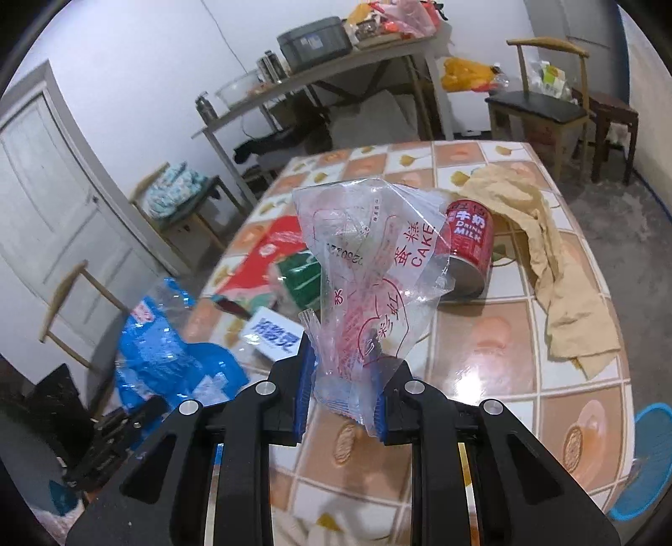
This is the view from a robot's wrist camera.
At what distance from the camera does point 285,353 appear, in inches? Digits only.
9.4
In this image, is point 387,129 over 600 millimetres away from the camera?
Yes
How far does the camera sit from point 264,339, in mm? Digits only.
259
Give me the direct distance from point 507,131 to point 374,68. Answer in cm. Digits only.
95.5
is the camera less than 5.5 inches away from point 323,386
Yes
